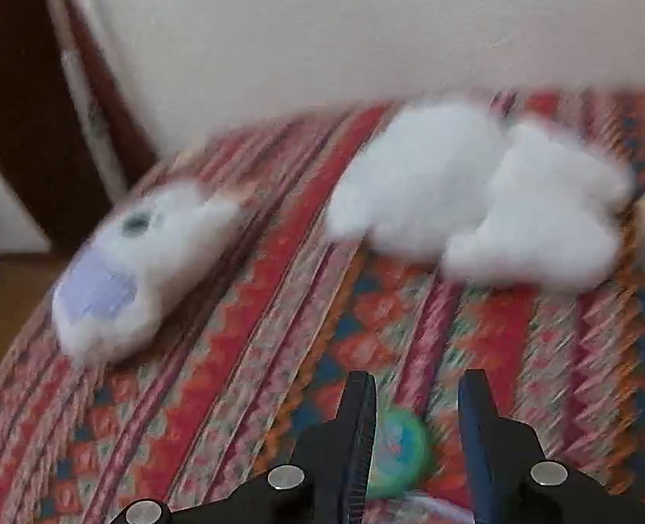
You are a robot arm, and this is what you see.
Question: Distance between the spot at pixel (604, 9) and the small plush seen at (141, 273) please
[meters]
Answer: About 0.556 meters.

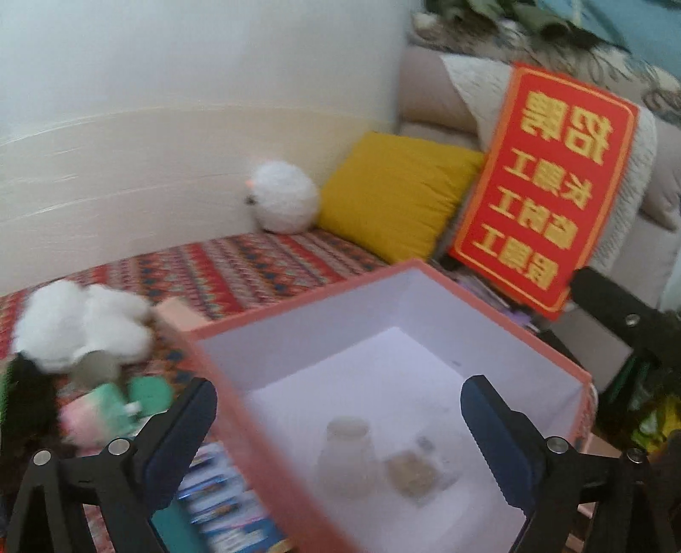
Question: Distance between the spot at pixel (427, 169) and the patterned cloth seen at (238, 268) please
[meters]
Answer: About 0.496 meters.

